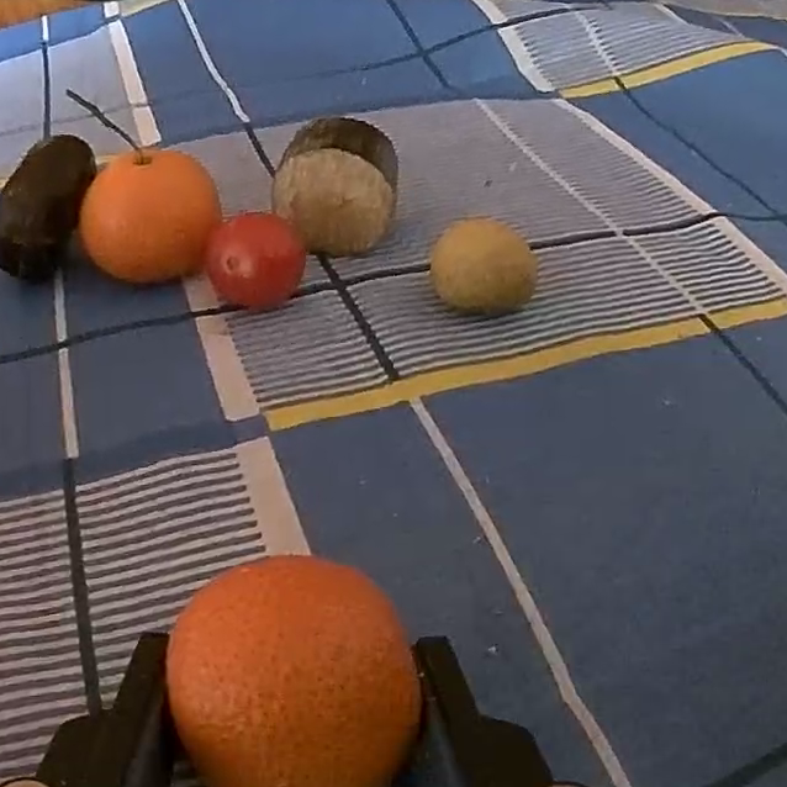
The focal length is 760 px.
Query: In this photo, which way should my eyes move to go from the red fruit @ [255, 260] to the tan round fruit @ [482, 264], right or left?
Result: right
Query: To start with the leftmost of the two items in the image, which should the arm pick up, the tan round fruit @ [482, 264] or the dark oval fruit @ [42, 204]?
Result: the dark oval fruit
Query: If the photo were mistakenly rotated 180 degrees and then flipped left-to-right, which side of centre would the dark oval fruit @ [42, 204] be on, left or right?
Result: left
